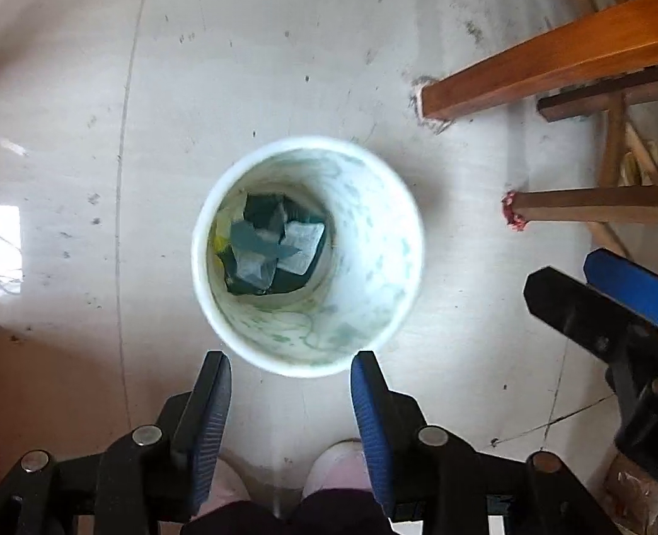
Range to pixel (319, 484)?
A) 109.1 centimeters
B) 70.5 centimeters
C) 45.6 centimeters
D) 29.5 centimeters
C
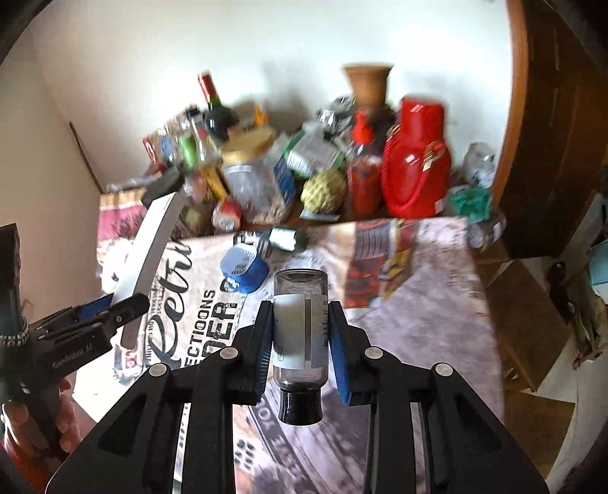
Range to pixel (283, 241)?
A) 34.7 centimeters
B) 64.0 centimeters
A
